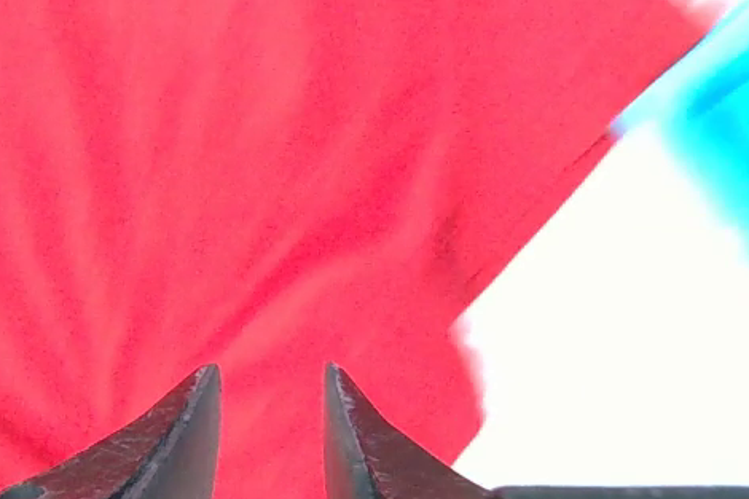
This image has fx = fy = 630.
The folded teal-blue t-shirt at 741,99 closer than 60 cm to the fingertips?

yes

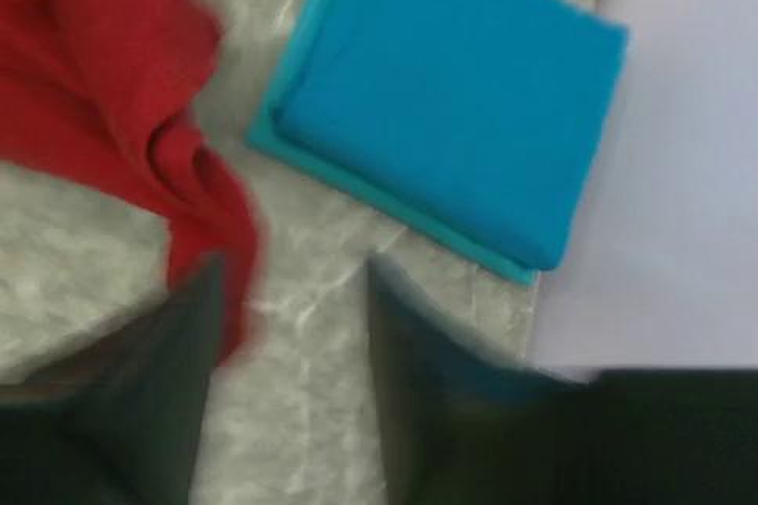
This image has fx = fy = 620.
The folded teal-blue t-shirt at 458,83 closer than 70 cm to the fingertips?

yes

